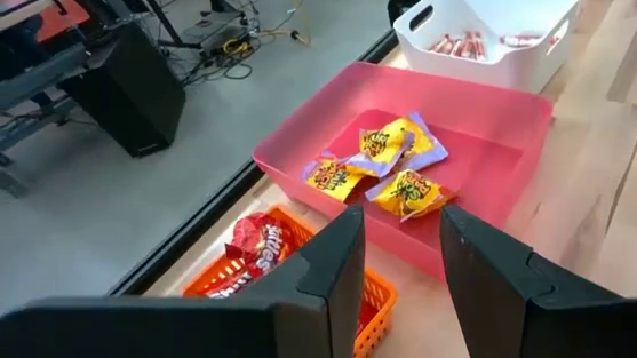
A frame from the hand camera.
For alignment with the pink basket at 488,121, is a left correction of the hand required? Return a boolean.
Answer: false
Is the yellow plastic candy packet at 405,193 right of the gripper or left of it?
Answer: right
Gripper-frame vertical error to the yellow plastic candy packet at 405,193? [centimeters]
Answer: The gripper should go 9.4 centimeters down.
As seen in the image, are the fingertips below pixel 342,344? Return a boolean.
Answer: False.
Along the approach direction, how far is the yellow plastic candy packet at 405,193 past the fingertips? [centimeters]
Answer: Around 21.2 centimeters forward.
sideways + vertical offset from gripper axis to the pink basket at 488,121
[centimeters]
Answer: Move the gripper 11.6 centimeters right and 4.6 centimeters down.
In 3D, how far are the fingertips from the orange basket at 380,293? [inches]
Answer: My estimate: 7.1 inches.
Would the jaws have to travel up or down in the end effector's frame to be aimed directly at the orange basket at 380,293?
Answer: It's down.
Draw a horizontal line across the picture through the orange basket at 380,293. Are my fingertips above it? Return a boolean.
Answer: True.
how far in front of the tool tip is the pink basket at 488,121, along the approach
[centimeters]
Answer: Around 28.8 centimeters to go.
